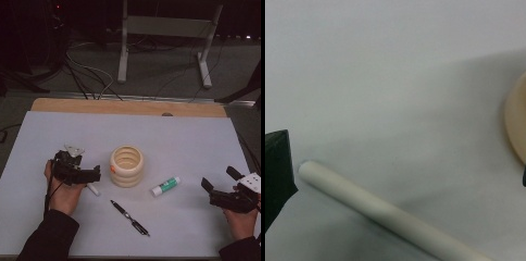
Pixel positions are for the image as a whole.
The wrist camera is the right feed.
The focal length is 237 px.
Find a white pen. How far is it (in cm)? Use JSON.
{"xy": [389, 213], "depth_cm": 13.8}
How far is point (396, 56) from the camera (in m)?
0.200
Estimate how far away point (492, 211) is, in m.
0.142
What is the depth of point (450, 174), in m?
0.152
